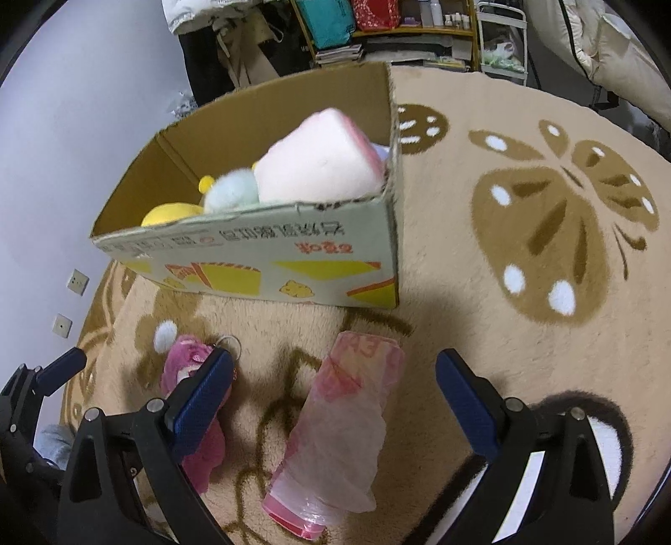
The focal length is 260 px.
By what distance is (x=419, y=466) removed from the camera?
12.1 cm

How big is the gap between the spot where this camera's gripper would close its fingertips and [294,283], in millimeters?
49

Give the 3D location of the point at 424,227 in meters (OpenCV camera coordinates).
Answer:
(0.070, -0.040, 0.191)

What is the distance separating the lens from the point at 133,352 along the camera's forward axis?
0.688 feet

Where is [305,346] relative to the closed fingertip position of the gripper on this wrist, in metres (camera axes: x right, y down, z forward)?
(-0.021, 0.012, 0.048)

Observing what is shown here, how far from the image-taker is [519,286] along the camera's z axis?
6.01 inches

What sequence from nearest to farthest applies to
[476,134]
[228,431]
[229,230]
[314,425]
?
[229,230] → [314,425] → [228,431] → [476,134]

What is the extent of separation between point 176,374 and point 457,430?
18.6 cm

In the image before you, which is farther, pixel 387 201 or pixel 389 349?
pixel 389 349

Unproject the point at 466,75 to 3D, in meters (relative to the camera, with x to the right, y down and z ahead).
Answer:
(0.239, -0.366, 0.312)

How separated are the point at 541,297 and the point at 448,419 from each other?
0.358 ft

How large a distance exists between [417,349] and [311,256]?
0.092 meters

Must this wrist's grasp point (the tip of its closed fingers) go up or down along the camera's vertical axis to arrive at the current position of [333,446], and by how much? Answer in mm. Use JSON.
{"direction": "down", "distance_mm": 52}

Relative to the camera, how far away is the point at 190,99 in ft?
2.673

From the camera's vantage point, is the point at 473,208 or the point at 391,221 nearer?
the point at 391,221

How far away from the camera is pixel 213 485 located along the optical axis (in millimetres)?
137

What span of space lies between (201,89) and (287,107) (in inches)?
39.24

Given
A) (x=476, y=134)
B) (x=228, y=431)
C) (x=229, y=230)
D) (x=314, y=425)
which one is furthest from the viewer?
(x=476, y=134)

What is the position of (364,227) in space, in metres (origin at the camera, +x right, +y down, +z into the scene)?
(0.011, -0.019, 0.093)

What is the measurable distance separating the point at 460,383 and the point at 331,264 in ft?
0.258

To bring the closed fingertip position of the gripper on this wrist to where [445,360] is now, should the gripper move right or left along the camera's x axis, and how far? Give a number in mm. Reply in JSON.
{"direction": "right", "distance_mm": 45}

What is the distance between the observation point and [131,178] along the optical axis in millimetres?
183

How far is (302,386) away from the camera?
16.5cm

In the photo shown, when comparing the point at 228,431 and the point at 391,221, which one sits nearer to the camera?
the point at 391,221

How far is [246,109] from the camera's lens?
0.181 metres

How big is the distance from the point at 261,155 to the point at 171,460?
256mm

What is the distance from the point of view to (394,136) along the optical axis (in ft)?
0.298
